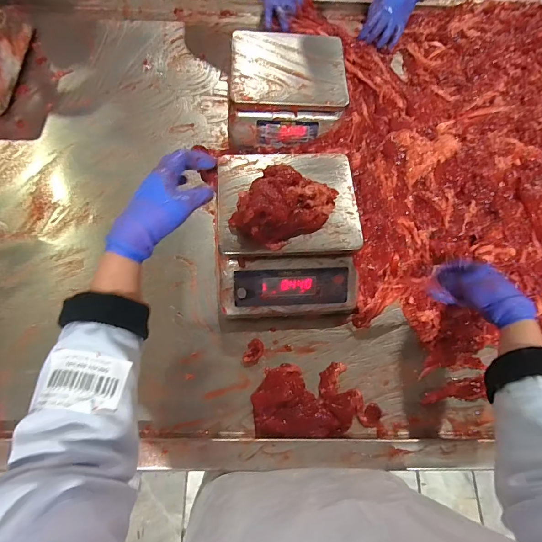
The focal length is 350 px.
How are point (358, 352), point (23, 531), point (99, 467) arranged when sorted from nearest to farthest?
point (23, 531) → point (99, 467) → point (358, 352)

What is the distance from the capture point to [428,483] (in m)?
1.225

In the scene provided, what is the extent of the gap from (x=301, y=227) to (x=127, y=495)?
38.2 centimetres

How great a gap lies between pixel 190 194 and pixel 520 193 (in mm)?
606

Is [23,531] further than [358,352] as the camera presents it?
No

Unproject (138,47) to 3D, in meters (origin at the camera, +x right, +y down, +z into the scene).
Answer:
(-0.309, -0.520, 0.820)

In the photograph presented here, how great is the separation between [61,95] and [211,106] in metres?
0.334

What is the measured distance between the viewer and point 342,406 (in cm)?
53.2

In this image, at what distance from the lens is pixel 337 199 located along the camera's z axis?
567 millimetres

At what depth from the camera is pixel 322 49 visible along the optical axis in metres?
0.701

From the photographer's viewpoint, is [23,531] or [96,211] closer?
[23,531]

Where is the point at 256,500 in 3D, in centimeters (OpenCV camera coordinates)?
(-1.3, 20.3, 31.1)

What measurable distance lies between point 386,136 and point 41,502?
718mm

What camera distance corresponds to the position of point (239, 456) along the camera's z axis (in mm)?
484

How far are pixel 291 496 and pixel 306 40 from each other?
2.526 ft

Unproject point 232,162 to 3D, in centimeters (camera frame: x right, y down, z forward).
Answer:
(-6.4, -18.0, 58.7)

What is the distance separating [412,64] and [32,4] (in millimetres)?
914

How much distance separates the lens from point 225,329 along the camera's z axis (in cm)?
58.7

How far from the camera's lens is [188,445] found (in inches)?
19.33

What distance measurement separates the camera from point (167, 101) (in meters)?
0.779

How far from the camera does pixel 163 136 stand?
0.749m

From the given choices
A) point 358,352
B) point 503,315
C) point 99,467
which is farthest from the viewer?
point 358,352

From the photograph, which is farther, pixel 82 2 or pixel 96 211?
pixel 82 2
